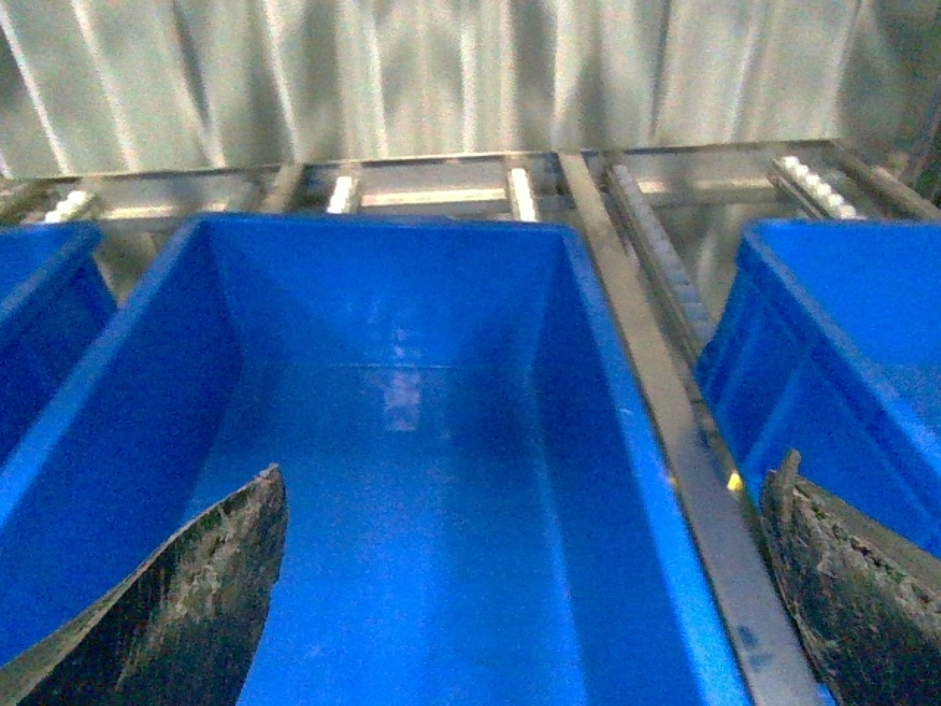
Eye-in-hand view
Q: How deep is the blue bin at column 443, row 474 relative to the fingertips, in the gripper's pointing direction?
A: 33.5 cm.
Q: gripper to the blue bin at column 443, row 474: go left or go right?
A: Left.
